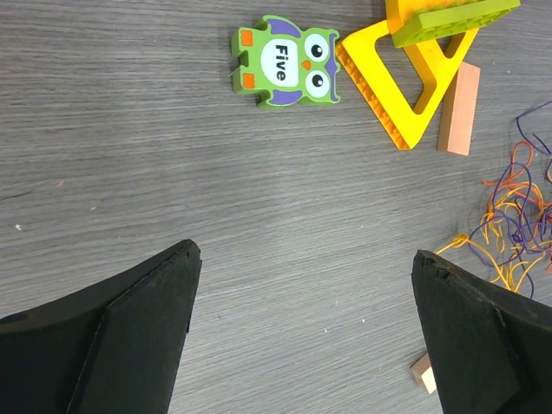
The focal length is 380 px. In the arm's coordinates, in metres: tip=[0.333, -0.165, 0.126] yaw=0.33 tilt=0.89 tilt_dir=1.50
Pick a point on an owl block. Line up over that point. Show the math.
Owl block: pixel (286, 71)
Going straight down, the gripper lands at: (233, 225)
Offset right in the picture ≈ 0.030 m
Offset up in the picture ≈ 0.099 m
Picture right, in the arm's axes = (cos(yaw), sin(yaw)) = (cos(0.33), sin(0.33)) = (0.946, 0.324)
Picture up, in the arm's axes = (-sin(yaw), cos(yaw)) = (-0.324, 0.946)
Move = offset right * picture right + offset up * picture up = 0.030 * (0.946, 0.324) + 0.099 * (-0.324, 0.946) = (-0.004, 0.103) m
Goal = tip + move = (0.333, -0.165) + (-0.004, 0.103) = (0.329, -0.062) m
Length of the move = sqrt((-0.004)^2 + 0.103^2) = 0.103 m
Lined up before the move (within 0.02 m)? 0.103 >= 0.02, so no
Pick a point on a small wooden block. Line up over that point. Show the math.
Small wooden block: pixel (460, 97)
Going straight down, the gripper lands at: (233, 225)
Offset right in the picture ≈ 0.187 m
Offset up in the picture ≈ 0.100 m
Picture right, in the arm's axes = (cos(yaw), sin(yaw)) = (cos(0.33), sin(0.33)) = (0.946, 0.324)
Picture up, in the arm's axes = (-sin(yaw), cos(yaw)) = (-0.324, 0.946)
Move = offset right * picture right + offset up * picture up = 0.187 * (0.946, 0.324) + 0.100 * (-0.324, 0.946) = (0.145, 0.155) m
Goal = tip + move = (0.333, -0.165) + (0.145, 0.155) = (0.478, -0.010) m
Length of the move = sqrt(0.145^2 + 0.155^2) = 0.212 m
Lined up before the move (within 0.02 m)? 0.212 >= 0.02, so no
